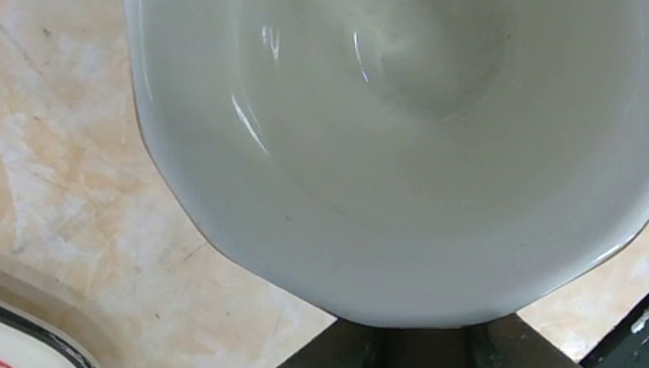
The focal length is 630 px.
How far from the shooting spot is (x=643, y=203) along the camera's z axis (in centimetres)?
8.5

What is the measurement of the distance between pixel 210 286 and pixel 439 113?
0.556 ft

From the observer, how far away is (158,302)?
0.879 ft

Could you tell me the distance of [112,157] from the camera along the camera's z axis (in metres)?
0.245

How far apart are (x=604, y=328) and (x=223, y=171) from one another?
215mm

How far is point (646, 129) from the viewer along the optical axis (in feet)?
0.276

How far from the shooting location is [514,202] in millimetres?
94

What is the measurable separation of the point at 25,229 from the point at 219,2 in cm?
19.5

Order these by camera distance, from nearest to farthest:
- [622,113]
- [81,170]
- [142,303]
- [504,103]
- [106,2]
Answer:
[622,113] → [504,103] → [106,2] → [81,170] → [142,303]

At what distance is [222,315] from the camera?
10.53 inches

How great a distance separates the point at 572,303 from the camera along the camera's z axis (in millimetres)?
249

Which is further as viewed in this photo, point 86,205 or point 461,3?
point 86,205

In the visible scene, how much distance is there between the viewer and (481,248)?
0.093 meters

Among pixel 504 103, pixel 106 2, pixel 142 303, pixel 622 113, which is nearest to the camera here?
pixel 622 113

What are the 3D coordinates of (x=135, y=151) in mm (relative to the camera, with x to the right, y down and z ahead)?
(-67, -12, 243)

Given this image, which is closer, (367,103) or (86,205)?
(367,103)

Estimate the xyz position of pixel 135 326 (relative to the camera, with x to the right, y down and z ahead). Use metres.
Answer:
(-0.077, 0.059, 0.274)

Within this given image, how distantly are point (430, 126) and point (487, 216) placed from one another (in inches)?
1.02

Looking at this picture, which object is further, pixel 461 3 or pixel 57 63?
pixel 57 63

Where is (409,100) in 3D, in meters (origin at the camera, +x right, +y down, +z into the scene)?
(0.016, -0.016, 0.118)

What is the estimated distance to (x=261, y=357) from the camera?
27.4 centimetres

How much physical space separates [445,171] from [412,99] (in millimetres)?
20

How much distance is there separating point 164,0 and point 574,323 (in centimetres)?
22.3
